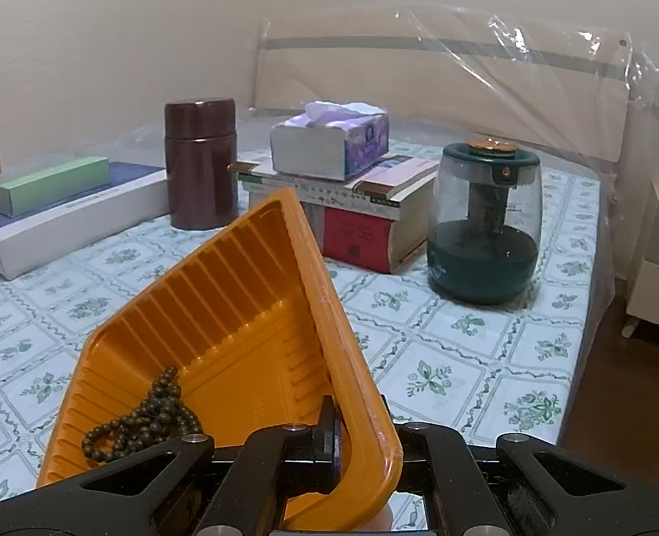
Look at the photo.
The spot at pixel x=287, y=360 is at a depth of 0.247 meters.
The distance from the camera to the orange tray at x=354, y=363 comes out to 0.121 meters.
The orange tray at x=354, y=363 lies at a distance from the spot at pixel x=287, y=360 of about 0.132 meters.
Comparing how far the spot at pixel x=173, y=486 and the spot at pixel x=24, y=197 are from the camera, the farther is the spot at pixel x=24, y=197.
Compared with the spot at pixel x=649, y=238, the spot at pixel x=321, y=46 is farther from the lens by 0.650 meters.
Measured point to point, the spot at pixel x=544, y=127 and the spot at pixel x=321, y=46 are 0.957 meters apart.
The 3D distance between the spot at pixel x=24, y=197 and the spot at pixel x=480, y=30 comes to 1.480 meters.
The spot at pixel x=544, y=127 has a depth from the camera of 1.362 meters.
